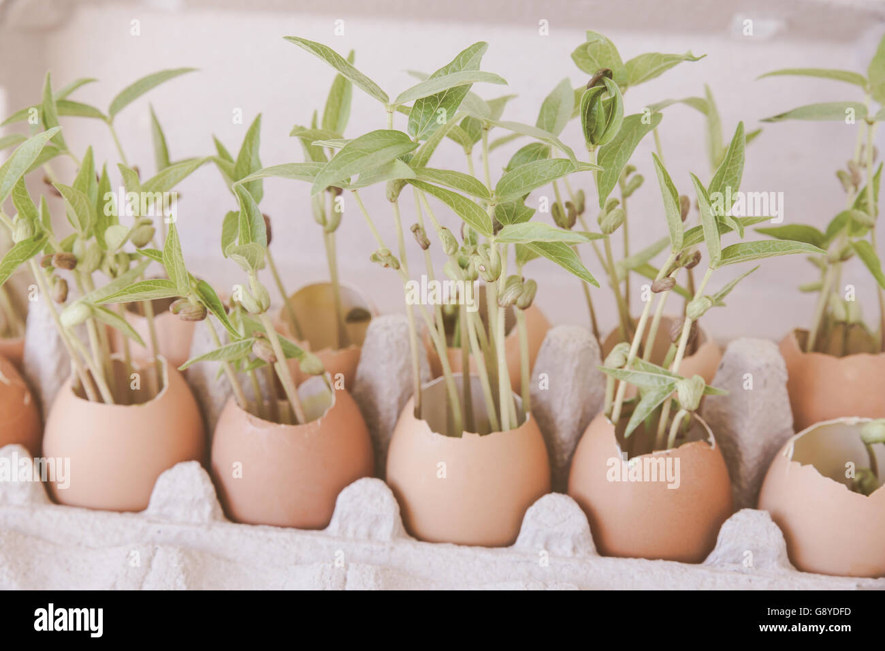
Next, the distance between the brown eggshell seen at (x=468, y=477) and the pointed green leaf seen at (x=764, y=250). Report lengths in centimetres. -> 10.4 centimetres
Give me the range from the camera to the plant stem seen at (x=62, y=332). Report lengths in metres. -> 0.254 metres
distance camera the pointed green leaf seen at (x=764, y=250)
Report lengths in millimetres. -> 216 millimetres
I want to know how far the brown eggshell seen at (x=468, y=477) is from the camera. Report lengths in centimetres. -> 25.7 centimetres
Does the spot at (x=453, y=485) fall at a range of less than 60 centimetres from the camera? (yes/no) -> Yes
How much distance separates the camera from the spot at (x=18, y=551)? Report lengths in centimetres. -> 26.1 centimetres
